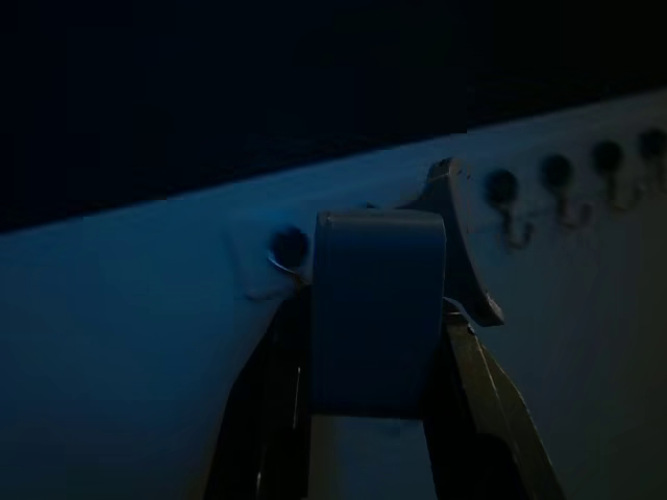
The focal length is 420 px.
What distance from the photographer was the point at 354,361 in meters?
0.08

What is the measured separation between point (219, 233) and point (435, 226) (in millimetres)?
100

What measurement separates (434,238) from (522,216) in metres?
0.14

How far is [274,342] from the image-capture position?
0.08 m

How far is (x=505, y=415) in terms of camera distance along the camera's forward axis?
67 millimetres

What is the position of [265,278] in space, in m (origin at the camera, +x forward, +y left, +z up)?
(0.160, 0.026, -0.010)

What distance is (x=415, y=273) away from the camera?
0.08m

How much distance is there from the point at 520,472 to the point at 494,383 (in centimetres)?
1.5

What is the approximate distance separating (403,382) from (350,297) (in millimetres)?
20

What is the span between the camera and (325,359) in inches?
3.22

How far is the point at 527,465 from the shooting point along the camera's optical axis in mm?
60

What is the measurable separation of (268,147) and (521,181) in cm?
12.4

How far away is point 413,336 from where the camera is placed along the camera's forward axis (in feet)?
0.27

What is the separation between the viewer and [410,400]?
8.2 centimetres

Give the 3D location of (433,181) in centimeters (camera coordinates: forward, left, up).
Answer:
(10.3, -2.5, 1.7)

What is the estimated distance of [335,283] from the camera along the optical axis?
0.08 metres

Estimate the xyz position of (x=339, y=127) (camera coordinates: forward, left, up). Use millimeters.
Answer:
(180, -3, 54)
